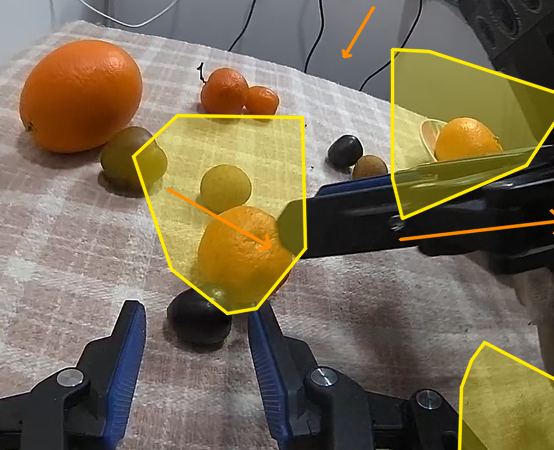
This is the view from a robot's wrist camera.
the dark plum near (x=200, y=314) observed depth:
11.7 cm
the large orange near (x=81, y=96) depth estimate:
14.7 cm
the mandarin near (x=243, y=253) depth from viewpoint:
13.1 cm
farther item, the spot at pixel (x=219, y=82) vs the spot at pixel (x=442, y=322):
the spot at pixel (x=219, y=82)
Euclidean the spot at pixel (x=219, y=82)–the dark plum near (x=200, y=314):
17.2 cm
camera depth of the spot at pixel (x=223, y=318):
12.0 cm
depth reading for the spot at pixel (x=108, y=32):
30.2 cm
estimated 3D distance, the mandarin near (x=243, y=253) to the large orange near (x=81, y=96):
11.2 cm
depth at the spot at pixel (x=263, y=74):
32.8 cm
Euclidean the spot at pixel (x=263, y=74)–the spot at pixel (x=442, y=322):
27.0 cm
